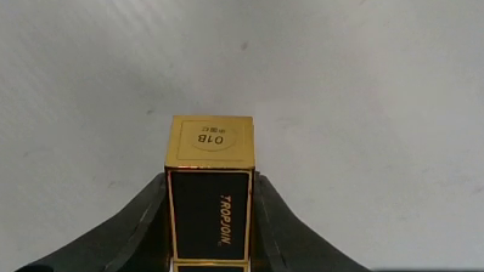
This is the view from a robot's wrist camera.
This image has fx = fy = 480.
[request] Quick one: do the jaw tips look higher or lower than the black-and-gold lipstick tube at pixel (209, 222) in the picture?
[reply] Higher.
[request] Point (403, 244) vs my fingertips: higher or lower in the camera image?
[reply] Lower.
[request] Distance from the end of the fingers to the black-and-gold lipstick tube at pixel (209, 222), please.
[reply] 27 millimetres.
